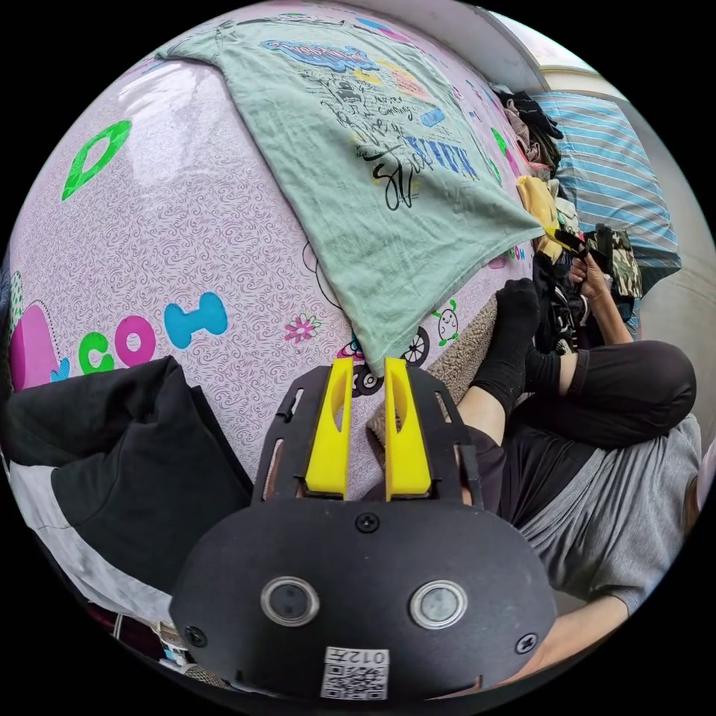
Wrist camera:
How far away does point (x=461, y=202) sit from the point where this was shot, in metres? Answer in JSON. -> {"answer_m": 0.249}
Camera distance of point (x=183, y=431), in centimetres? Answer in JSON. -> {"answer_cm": 9.2}
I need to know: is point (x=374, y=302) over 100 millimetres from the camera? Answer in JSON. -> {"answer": true}
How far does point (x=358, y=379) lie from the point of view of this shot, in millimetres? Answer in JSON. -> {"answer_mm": 230}
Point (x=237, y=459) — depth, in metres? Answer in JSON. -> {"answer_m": 0.165}
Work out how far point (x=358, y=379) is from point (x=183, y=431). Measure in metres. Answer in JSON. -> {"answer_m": 0.172}
